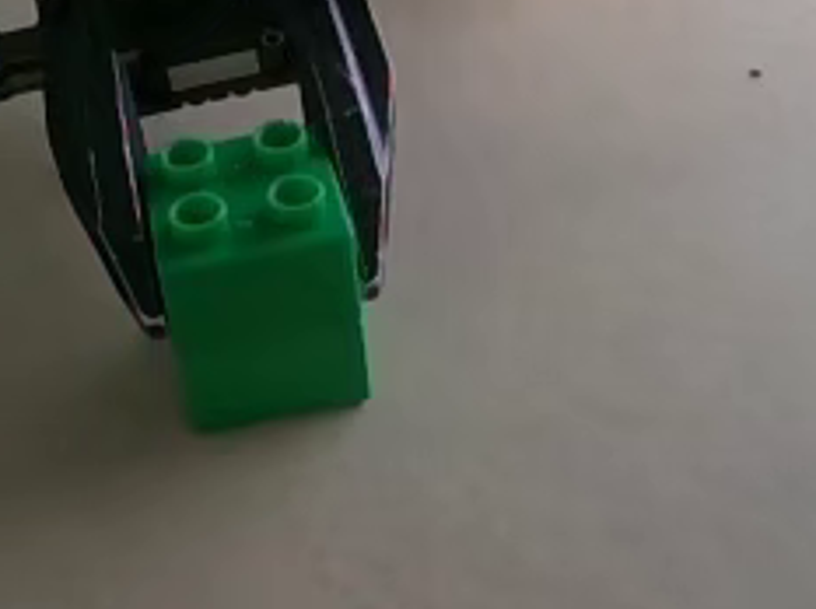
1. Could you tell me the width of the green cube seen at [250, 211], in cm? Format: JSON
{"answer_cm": 3.0}
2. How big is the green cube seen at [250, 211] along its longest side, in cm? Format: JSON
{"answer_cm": 4.7}
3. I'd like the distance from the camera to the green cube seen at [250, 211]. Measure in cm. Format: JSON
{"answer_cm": 22.1}
